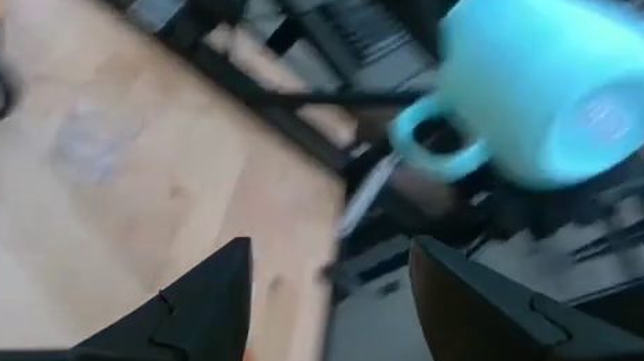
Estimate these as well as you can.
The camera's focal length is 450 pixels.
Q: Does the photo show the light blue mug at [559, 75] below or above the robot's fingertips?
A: Above
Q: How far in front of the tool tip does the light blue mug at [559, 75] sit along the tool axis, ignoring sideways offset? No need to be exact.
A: 0.11 metres
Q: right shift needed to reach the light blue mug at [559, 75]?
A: Yep
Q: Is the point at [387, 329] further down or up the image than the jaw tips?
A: Down
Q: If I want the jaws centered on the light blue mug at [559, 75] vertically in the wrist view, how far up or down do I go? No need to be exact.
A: 0.03 metres up
